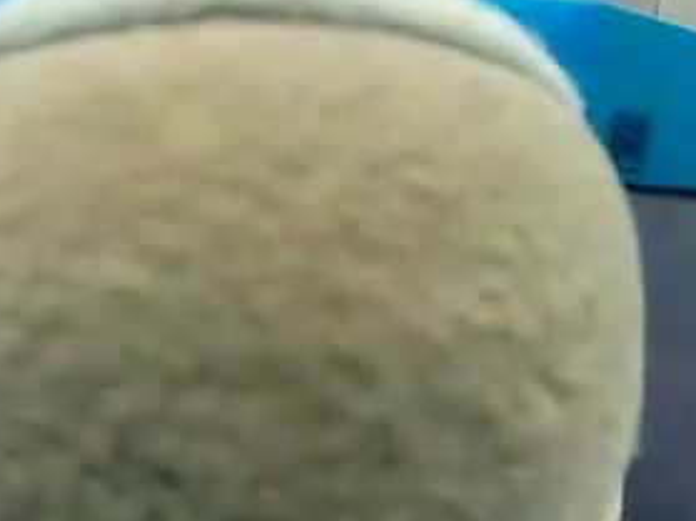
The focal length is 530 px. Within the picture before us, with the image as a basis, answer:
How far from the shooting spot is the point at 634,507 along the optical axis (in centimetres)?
12.9

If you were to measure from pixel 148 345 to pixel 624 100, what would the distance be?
0.410 meters

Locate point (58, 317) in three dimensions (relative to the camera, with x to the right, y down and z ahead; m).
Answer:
(-0.019, 0.003, 0.031)

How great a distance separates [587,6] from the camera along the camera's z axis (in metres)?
0.333

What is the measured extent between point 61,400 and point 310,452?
17 mm

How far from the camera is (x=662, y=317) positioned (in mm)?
220

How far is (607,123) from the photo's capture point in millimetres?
356

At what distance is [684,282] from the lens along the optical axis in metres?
0.252

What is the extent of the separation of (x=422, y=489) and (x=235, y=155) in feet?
0.088

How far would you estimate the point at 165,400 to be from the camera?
0.032 m

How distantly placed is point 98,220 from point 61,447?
0.053 feet

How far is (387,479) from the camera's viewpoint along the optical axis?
0.114 ft

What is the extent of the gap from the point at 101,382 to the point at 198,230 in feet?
0.039

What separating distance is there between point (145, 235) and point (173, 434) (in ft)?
0.044

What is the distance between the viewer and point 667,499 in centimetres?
13.1

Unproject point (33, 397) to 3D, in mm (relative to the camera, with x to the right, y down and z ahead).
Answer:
(-21, 9, 30)

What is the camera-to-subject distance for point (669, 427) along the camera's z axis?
0.158 meters

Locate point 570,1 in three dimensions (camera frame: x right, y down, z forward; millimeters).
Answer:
(181, -208, 356)
